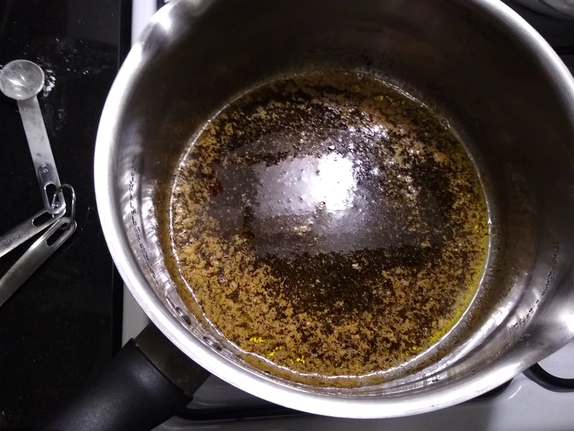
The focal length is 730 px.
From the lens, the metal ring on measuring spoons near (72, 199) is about 34.7 centimetres away.
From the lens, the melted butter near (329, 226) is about 38.6 centimetres away.
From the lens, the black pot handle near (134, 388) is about 27.8 centimetres away.
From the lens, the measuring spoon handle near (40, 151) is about 35.1 centimetres away.
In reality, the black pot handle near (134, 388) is 3.1 centimetres wide.
